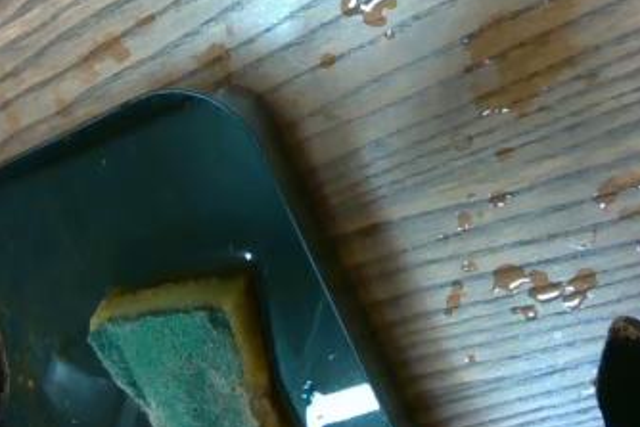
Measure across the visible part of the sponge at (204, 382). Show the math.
Actual span ~ 4.9 cm
Edge pixels: (138, 405), (272, 360)
Span in the image = sqrt((272 - 138)**2 + (405 - 360)**2) = 141 px
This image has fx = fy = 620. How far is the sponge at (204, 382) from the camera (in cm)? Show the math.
Distance from the camera = focal length * actual span / span in the image = 620 * 4.9 / 141 = 21.5 cm
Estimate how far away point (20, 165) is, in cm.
21.6
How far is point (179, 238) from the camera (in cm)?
22.3
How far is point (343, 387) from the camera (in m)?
0.224
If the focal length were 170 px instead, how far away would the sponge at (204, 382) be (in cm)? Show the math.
Distance from the camera = focal length * actual span / span in the image = 170 * 4.9 / 141 = 5.9 cm
